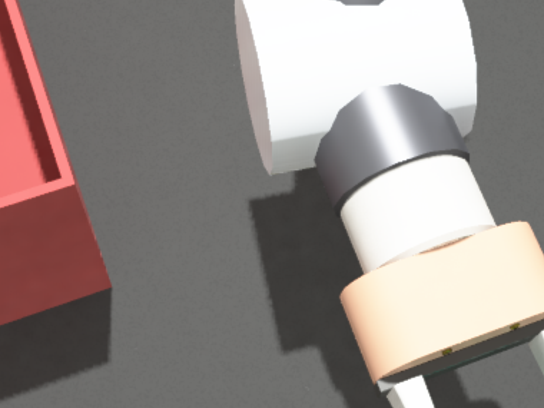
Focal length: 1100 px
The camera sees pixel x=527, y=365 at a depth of 68.7 centimetres.
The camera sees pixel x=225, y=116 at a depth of 74.5 centimetres.
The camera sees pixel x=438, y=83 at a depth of 52.4 centimetres.
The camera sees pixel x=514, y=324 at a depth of 49.5 centimetres.
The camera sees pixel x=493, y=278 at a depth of 49.8 centimetres.
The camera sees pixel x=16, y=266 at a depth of 61.2 centimetres.
